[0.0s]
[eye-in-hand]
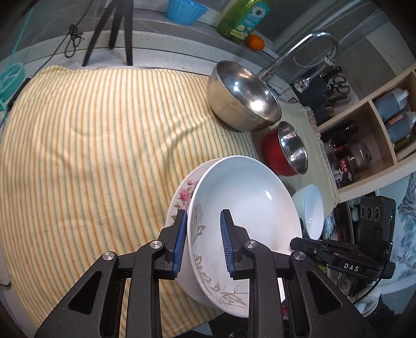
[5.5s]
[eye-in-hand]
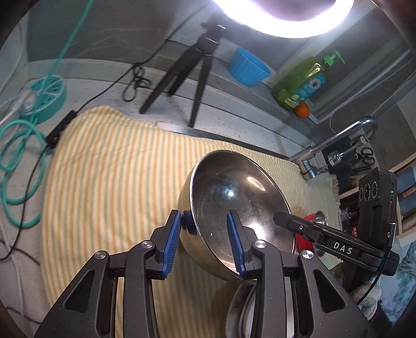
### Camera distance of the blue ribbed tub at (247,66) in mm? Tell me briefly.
It's about 304 mm away.

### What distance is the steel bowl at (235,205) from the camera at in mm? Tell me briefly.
About 177 mm.

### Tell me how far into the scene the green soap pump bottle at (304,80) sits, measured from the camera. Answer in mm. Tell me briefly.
Depth: 336 mm.

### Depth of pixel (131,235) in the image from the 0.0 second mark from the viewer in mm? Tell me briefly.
Somewhere near 148 mm.

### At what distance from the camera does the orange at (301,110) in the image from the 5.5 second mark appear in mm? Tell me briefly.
468 mm or so.

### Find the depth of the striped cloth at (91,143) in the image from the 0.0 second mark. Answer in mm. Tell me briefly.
That's 153 mm.

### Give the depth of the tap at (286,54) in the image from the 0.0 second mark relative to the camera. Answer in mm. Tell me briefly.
About 281 mm from the camera.

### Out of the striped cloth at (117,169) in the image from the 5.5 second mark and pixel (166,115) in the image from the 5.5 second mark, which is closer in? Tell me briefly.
The striped cloth at (117,169) in the image from the 5.5 second mark is closer.

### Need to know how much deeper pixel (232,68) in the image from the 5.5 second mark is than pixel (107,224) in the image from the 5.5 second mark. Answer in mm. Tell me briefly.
Approximately 186 mm.

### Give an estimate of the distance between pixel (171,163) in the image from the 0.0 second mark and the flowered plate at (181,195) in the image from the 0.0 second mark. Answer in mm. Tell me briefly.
Best guess: 53 mm.

